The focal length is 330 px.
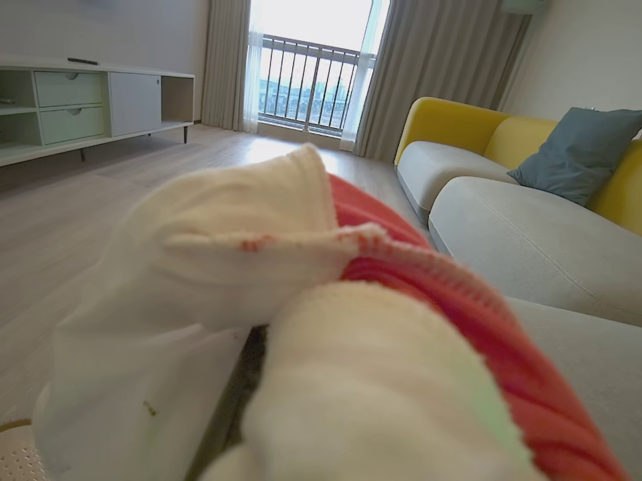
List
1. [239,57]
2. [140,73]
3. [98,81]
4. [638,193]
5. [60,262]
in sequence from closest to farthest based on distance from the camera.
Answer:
1. [60,262]
2. [638,193]
3. [98,81]
4. [140,73]
5. [239,57]

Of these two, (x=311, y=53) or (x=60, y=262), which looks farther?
(x=311, y=53)

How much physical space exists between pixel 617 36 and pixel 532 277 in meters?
2.079

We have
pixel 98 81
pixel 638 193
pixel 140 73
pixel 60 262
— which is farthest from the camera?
pixel 140 73

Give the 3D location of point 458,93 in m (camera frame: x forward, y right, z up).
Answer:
(3.267, 1.296, 1.401)

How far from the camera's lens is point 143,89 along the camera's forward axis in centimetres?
174.2

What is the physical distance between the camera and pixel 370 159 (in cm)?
319.7

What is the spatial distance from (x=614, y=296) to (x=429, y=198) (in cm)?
111.1

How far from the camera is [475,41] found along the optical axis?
10.134 feet

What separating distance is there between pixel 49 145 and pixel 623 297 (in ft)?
6.040

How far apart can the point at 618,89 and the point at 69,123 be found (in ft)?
9.106

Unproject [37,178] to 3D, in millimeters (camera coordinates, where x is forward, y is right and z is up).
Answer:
(1346, -1258, 275)

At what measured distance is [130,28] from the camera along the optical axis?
6.597ft

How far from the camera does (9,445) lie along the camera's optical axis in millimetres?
356

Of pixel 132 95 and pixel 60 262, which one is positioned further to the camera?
pixel 132 95

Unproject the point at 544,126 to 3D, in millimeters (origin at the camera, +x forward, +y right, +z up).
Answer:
(1911, 1219, 624)

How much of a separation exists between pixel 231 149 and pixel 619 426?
100.02 inches

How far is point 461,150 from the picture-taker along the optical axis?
2.225 m

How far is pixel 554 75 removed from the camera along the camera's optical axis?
2.497 m

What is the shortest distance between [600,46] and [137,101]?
108.05 inches

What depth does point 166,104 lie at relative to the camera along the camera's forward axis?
2.096 m

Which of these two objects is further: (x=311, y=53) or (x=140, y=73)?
(x=311, y=53)

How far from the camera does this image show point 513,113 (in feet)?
9.843
